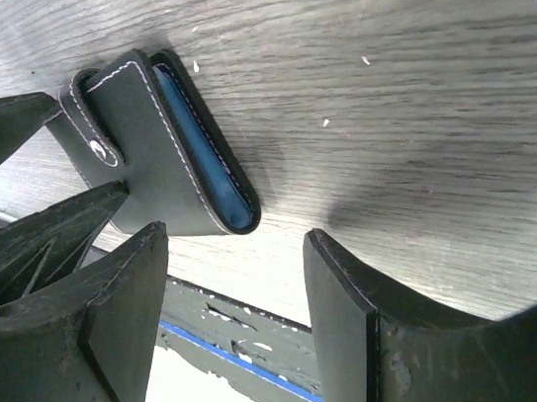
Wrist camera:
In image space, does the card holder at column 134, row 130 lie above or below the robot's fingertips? Above
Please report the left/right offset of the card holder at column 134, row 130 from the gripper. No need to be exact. Left: 4 centimeters
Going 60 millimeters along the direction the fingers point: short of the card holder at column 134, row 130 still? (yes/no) No
